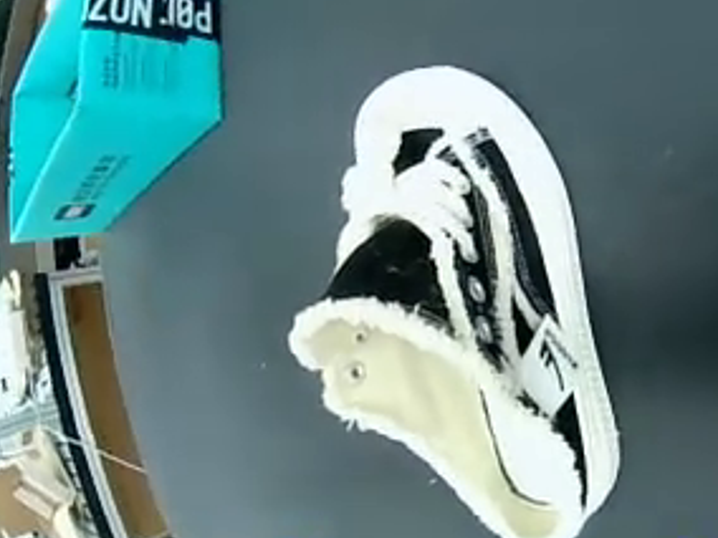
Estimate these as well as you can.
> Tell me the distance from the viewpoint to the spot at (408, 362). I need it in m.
0.258 meters
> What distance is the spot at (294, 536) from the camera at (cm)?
45.3 centimeters
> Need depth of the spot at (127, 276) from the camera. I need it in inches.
25.7 inches
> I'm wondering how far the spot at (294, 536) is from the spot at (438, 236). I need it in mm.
363 millimeters
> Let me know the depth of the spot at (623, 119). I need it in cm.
23.6 centimeters
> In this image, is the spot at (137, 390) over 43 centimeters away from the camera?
yep
